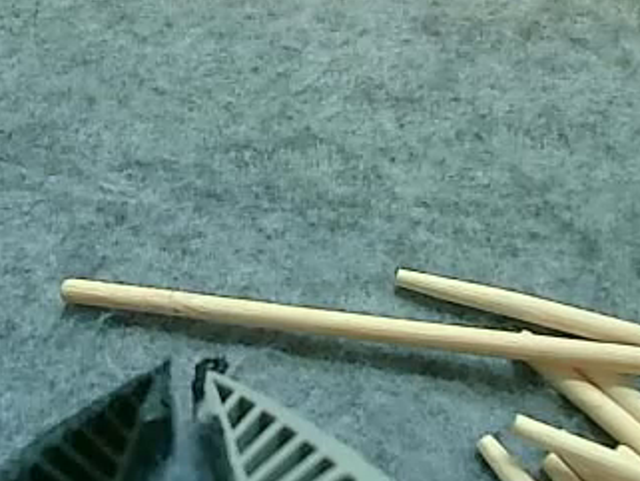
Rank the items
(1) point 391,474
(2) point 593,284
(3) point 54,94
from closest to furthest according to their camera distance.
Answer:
(1) point 391,474 → (2) point 593,284 → (3) point 54,94

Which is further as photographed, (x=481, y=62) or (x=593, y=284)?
(x=481, y=62)

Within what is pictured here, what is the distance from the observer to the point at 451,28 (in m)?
0.242

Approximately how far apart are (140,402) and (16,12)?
16.1 cm

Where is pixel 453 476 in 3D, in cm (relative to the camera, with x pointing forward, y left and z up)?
(18.3, -2.6, -4.7)

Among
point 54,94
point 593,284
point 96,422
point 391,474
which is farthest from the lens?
point 54,94

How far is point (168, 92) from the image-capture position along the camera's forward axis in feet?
0.759

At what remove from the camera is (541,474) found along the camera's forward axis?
0.600 feet

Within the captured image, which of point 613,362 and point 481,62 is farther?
point 481,62

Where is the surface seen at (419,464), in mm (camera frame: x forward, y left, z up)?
(184, -20, -45)

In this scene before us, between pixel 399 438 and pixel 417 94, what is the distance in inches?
3.51

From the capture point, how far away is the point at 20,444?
18.5 cm

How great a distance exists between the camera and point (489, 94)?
231 millimetres

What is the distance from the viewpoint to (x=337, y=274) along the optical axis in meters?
0.205

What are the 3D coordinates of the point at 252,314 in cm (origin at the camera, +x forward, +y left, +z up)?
(19.4, 1.5, -1.6)

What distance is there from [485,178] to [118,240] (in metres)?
0.088

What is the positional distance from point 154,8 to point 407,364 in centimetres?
12.2

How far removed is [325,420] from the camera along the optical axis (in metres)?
0.188

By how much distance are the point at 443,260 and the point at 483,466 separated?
47mm

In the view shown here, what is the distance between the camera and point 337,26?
0.796ft

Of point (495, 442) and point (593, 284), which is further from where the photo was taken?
point (593, 284)

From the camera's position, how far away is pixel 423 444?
0.186 metres

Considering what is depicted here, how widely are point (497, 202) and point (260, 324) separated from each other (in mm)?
64
